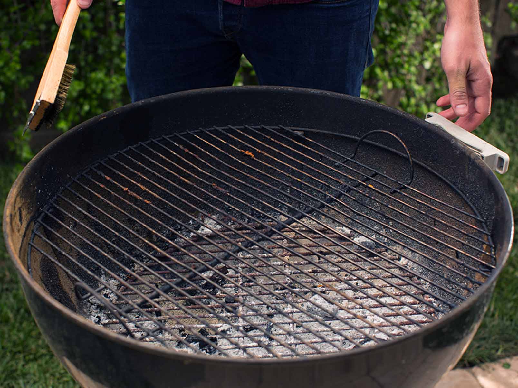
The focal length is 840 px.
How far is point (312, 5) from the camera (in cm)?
122.6
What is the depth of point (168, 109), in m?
1.249
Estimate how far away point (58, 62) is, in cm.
105.4
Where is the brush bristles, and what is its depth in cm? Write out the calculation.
Position in the image: (60, 95)
Endpoints: (47, 126), (72, 64)
Apparent size = √((72 − 47)² + (126 − 64)²) = 67 px
Physical size ≈ 8.7 cm
Distance = focal length × physical size / apparent size = 840 × 8.7 / 67 = 109.1 cm
